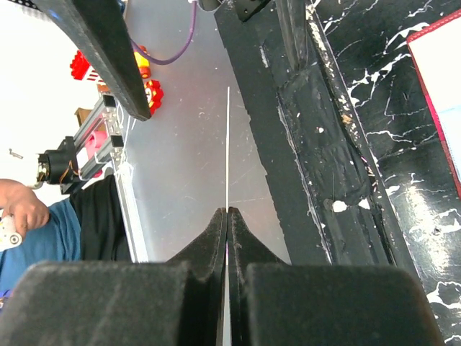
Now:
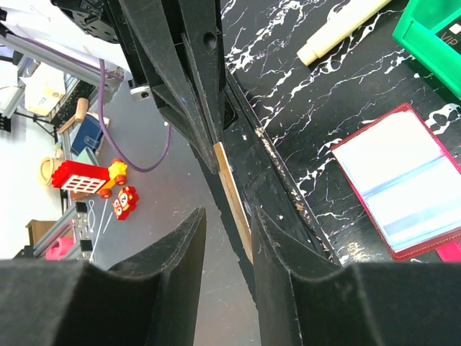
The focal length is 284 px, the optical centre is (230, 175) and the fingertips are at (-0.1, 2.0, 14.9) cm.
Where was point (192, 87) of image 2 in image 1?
out of view
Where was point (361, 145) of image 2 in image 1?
[457, 34]
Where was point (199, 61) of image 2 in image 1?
out of view
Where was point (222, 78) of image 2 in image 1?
out of view
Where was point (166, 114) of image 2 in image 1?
out of view
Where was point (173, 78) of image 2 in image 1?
out of view
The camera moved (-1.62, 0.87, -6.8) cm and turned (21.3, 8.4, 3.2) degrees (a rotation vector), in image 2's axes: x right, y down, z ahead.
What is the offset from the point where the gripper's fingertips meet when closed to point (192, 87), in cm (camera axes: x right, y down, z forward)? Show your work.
Same point in image 1: out of view, so can't triangulate
Depth ≈ 17.8 cm
Right of the camera = (x − centre x) × depth / focal length = (192 − 230) × 17.8 / 284 = -2.4 cm
Down from the camera = (y − centre y) × depth / focal length = (87 − 175) × 17.8 / 284 = -5.5 cm
From the fingertips = (right, down, depth) − fingertips = (-2.4, -5.5, 17.8) − (-0.1, 2.0, 14.9) = (-2.3, -7.5, 2.9) cm
Would closing now pinch that exact spot? no
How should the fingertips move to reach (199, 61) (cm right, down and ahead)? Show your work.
Same point in image 1: out of view, so can't triangulate
Depth ≈ 17.0 cm
Right of the camera = (x − centre x) × depth / focal length = (199 − 230) × 17.0 / 284 = -1.9 cm
Down from the camera = (y − centre y) × depth / focal length = (61 − 175) × 17.0 / 284 = -6.8 cm
From the fingertips = (right, down, depth) − fingertips = (-1.9, -6.8, 17.0) − (-0.1, 2.0, 14.9) = (-1.8, -8.8, 2.1) cm
Would closing now pinch that exact spot? no
